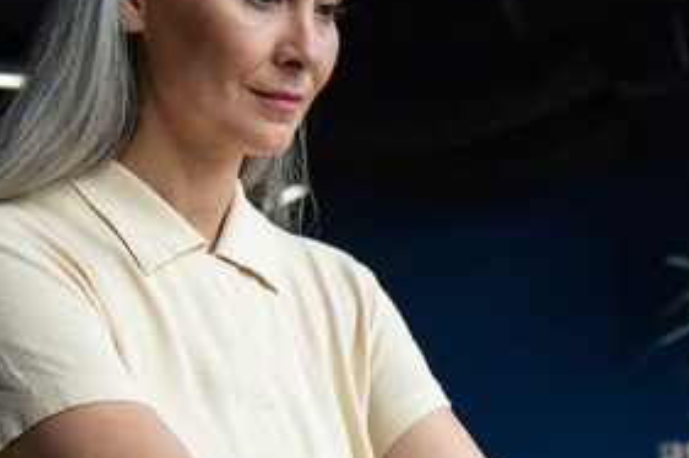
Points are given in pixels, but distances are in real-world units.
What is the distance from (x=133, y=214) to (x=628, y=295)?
818 cm

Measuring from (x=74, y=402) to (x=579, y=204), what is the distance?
8.60m

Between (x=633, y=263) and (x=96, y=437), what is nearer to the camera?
(x=96, y=437)

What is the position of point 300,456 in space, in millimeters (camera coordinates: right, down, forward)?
(-43, 222, 1659)

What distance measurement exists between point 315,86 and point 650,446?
25.9 ft

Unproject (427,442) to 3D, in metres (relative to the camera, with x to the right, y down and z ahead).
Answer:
(0.09, 0.23, 1.84)

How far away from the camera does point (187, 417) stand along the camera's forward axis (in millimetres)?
1586

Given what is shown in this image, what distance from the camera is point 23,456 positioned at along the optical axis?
142 centimetres

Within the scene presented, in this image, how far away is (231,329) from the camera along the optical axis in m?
1.68

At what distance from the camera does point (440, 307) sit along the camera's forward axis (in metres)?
10.1

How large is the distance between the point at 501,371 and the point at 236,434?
8251 millimetres

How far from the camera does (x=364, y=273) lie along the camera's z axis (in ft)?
6.31

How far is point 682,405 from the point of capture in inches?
366

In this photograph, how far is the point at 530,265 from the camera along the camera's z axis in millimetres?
9886

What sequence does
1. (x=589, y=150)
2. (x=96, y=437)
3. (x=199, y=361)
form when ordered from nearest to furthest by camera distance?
1. (x=96, y=437)
2. (x=199, y=361)
3. (x=589, y=150)

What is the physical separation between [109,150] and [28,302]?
310 millimetres

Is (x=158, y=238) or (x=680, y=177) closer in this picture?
(x=158, y=238)

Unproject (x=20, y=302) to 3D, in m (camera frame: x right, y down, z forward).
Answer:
(-0.27, 0.06, 1.47)

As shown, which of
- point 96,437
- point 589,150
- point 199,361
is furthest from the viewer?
point 589,150

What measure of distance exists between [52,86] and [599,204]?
8238 mm

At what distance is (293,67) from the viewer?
174cm

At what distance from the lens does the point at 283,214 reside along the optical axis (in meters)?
2.08
